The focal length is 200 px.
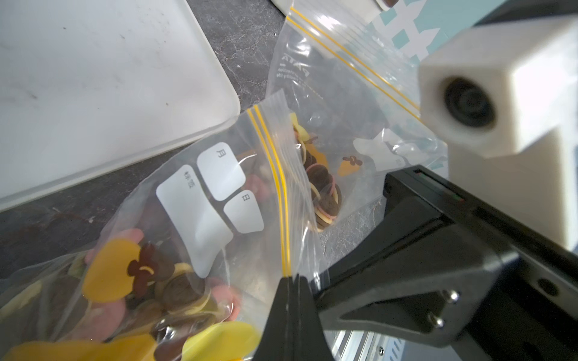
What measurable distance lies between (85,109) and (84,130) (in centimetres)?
1.8

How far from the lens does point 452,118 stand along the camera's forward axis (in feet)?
0.24

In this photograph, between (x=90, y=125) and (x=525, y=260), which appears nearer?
(x=525, y=260)

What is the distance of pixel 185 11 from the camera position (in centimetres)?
24.0

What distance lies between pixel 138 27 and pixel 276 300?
0.27m

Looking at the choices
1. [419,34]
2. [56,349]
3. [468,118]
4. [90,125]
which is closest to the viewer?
[468,118]

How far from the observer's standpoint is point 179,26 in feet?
0.76

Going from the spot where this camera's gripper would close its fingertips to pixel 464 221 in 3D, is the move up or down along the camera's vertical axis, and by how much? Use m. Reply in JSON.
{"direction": "up", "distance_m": 0.030}

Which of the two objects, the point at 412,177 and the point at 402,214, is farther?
the point at 412,177

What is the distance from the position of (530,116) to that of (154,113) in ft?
0.80

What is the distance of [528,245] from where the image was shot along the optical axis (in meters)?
0.08

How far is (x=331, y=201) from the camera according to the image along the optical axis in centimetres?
23.2

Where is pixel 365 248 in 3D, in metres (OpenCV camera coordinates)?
(0.037, 0.035, 0.102)

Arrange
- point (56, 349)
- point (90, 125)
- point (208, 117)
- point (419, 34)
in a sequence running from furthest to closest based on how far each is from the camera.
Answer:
point (419, 34) → point (208, 117) → point (90, 125) → point (56, 349)

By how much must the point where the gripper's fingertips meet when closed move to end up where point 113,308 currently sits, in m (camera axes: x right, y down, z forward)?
(-0.089, 0.012, 0.006)

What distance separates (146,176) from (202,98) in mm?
99

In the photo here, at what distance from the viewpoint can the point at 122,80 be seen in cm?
18.3

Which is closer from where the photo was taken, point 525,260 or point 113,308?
point 525,260

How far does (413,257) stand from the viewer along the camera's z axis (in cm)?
8.9

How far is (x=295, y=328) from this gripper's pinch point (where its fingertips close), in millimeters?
29

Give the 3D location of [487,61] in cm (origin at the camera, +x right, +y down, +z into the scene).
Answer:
(5.3, -2.9, 5.4)

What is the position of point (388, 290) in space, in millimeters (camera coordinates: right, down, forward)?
(42, 47, 88)

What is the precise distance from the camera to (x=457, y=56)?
63 millimetres

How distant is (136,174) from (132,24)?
0.14m

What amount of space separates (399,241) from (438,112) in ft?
0.19

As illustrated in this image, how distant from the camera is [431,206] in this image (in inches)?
4.15

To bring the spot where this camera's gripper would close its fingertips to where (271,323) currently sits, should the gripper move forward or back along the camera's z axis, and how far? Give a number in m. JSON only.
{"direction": "back", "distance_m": 0.028}
